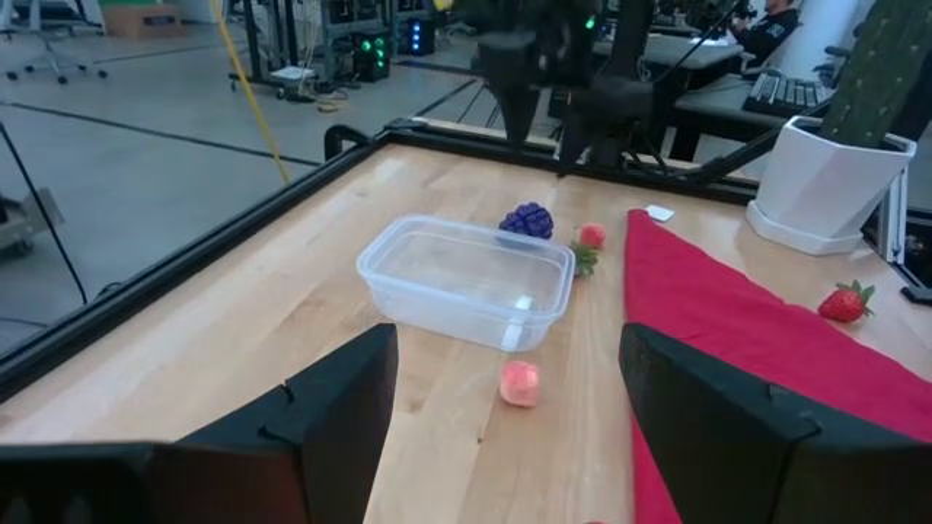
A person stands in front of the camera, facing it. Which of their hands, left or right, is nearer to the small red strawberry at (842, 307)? Left
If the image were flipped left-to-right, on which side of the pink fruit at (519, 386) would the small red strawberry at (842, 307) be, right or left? Left
